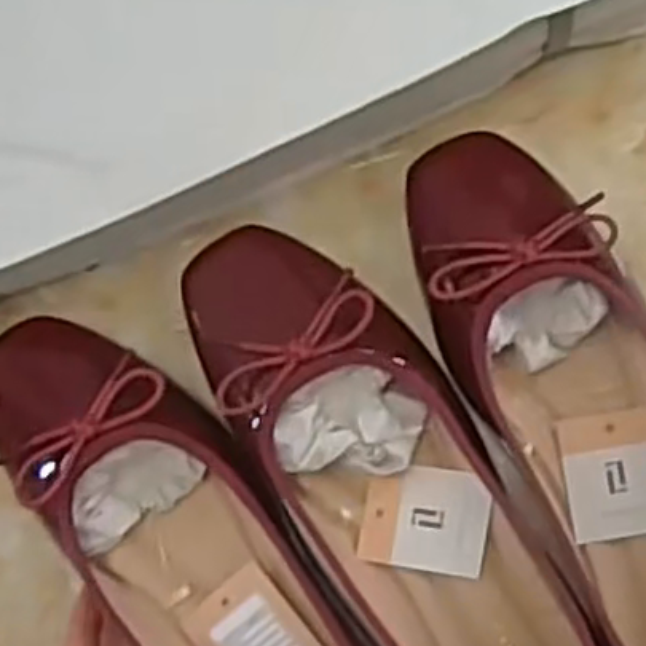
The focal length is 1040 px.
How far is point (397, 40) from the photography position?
1.498 feet

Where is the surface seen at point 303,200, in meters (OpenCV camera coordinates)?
(-0.007, -0.051, 0.471)

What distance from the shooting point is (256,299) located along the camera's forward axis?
440 millimetres

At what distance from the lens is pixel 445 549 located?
0.415 meters

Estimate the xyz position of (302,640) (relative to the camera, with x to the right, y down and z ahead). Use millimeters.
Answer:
(-9, 130, 412)

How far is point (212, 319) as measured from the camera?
44.0 centimetres

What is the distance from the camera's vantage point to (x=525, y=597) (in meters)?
0.409

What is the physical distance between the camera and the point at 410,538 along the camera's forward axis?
0.418 m

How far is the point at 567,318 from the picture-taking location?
1.361 feet

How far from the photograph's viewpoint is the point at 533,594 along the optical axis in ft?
1.339

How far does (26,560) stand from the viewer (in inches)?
17.81

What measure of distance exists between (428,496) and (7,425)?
176 millimetres

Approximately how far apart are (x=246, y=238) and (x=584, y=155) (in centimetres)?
14.9

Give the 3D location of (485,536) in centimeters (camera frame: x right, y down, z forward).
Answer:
(6.6, 8.7, 41.3)
